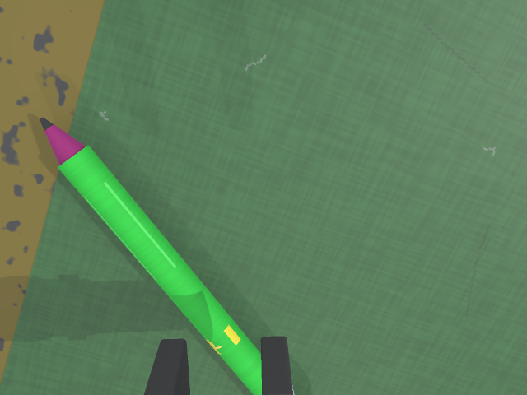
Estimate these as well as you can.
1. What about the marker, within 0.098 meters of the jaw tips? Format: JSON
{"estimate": true}
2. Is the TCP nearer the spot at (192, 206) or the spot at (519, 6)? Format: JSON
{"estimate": "spot at (192, 206)"}
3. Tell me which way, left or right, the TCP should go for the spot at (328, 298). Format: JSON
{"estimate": "right"}
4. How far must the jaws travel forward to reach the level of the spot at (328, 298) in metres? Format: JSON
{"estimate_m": 0.035}
